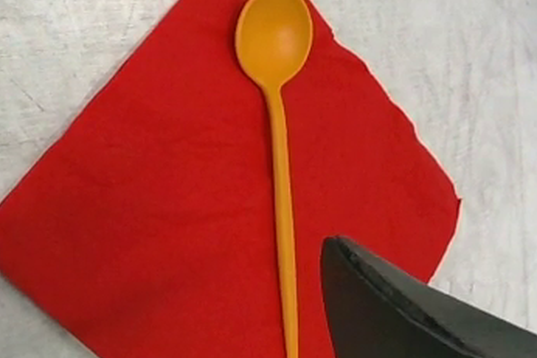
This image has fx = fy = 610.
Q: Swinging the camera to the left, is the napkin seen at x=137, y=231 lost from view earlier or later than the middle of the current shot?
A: later
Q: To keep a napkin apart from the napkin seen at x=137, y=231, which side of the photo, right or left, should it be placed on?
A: right
